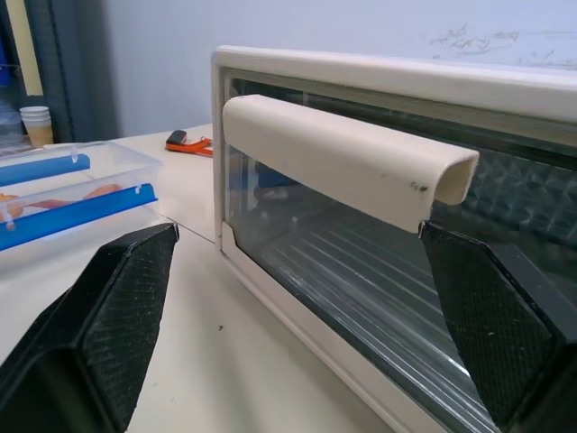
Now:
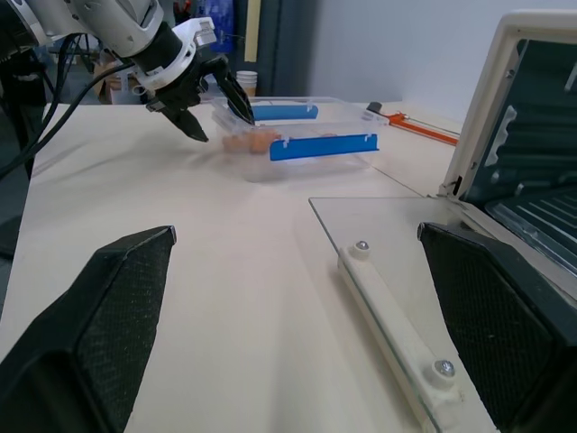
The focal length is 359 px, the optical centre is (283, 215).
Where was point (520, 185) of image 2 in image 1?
[294, 218]
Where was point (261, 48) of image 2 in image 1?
[46, 76]
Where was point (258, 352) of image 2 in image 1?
out of view
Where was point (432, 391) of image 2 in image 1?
out of view
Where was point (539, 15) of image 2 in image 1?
[238, 55]
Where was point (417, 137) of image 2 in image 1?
hidden
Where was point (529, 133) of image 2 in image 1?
hidden
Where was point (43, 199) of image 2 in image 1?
out of view
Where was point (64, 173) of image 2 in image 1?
out of view
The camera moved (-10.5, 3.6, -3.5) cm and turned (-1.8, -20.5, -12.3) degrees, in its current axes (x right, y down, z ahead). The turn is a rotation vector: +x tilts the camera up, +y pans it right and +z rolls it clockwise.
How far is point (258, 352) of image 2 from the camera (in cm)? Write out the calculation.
Same point in image 1: out of view, so can't triangulate
Estimated depth ≈ 20.0 cm
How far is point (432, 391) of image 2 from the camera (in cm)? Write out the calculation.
Same point in image 1: out of view, so can't triangulate
Estimated depth ≈ 16.2 cm
